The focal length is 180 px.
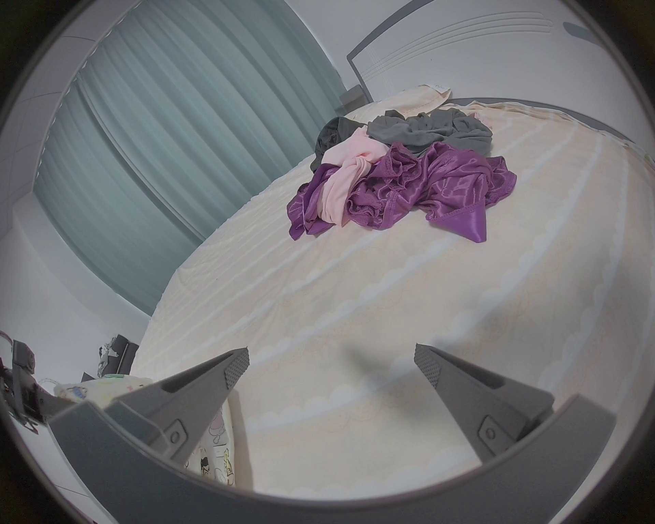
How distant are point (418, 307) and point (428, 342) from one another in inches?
1.29

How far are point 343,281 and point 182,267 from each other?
1.334 meters

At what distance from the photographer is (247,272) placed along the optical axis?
0.365m

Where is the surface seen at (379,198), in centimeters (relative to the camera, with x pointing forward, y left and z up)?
(22.8, -7.2, 8.7)

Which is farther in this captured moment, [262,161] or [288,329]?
[262,161]

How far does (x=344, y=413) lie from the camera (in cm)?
11.5

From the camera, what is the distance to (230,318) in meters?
0.285

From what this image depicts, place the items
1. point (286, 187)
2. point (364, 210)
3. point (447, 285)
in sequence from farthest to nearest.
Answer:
point (286, 187), point (364, 210), point (447, 285)

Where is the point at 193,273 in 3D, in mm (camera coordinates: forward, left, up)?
(709, 628, -50)

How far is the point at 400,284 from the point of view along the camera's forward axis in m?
0.167

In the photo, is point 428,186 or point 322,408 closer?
point 322,408

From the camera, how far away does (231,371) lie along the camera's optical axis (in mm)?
71

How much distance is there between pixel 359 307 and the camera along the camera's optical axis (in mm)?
176

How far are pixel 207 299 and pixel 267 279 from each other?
0.240 meters

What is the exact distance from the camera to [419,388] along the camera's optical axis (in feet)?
0.337

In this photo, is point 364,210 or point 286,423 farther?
point 364,210

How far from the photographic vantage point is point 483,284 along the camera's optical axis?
120 millimetres

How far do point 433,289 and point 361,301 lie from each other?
72 mm

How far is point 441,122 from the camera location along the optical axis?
296mm

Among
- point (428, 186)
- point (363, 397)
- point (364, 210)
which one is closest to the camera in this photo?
point (363, 397)

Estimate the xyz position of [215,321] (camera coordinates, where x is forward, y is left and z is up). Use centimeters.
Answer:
(30.8, 22.3, -11.8)

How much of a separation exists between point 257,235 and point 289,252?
0.227 m

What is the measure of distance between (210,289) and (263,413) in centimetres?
39.5
